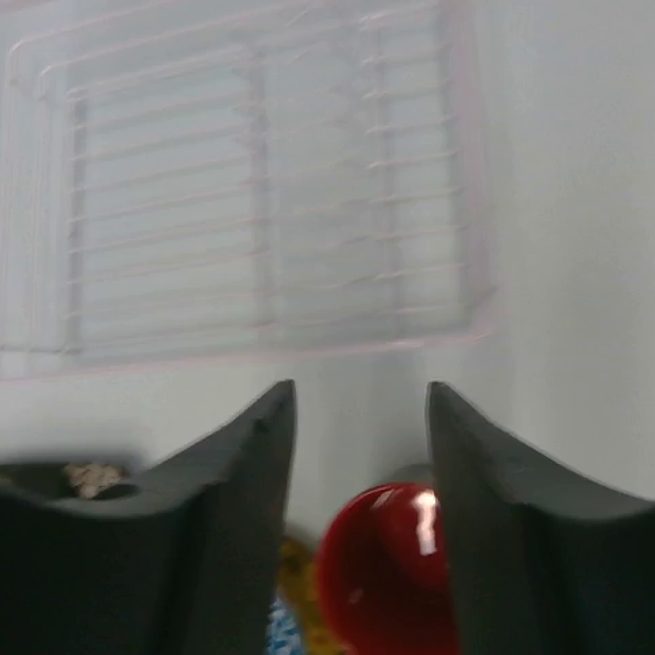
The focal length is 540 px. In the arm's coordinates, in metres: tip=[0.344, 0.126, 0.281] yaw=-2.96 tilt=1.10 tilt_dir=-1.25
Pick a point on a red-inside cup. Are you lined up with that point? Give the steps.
Red-inside cup: pixel (381, 560)
Going straight down, the gripper lands at: (459, 415)
Gap right in the picture ≈ -0.052 m
Gap up in the picture ≈ -0.098 m
Picture right, in the arm's axes = (cos(yaw), sin(yaw)) = (cos(-2.96), sin(-2.96)) = (-0.984, -0.181)
Picture up, in the arm's axes = (-sin(yaw), cos(yaw)) = (0.181, -0.984)
Move = gap right * picture right + gap up * picture up = -0.052 * (-0.984, -0.181) + (-0.098) * (0.181, -0.984) = (0.033, 0.106) m
New position = tip + move = (0.344, 0.126) + (0.033, 0.106) = (0.377, 0.232) m
Distance to move = sqrt(0.033^2 + 0.106^2) = 0.111 m
Lined up (within 0.02 m)? 0.111 >= 0.02, so no
